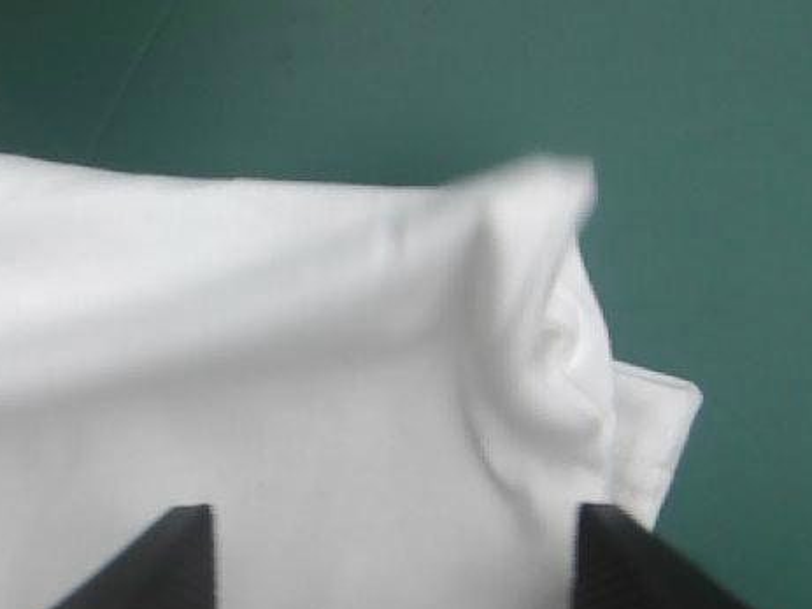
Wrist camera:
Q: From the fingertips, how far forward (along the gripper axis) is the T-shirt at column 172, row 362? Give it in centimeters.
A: Estimated 4.7 cm.
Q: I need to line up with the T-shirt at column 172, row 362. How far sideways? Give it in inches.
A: Looks like 1.6 in left.
